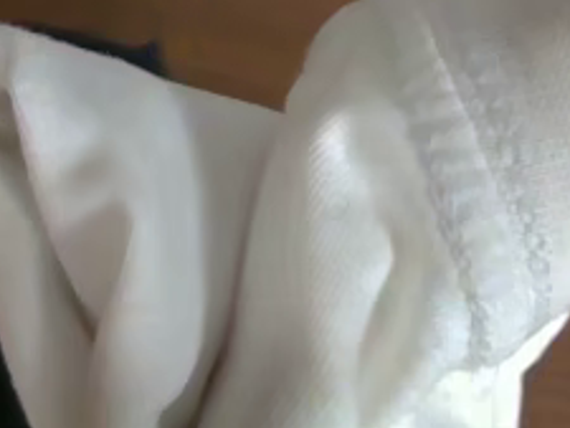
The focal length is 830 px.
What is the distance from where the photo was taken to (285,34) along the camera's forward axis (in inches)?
15.91

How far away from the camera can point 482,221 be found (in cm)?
9.0

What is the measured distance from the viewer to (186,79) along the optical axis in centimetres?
38.6

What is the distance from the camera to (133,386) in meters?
0.086

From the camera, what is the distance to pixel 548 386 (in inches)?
14.11

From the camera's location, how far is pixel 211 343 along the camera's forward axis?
0.091m
